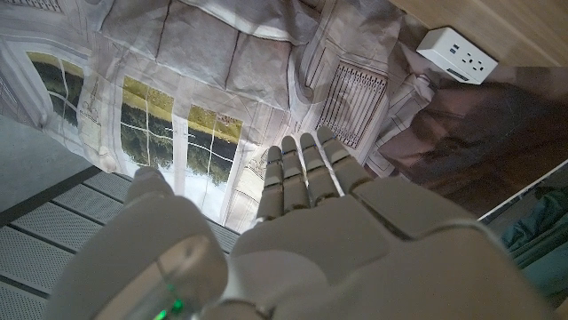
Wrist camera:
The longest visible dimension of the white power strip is 15 cm.
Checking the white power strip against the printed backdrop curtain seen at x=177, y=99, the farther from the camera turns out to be the printed backdrop curtain.
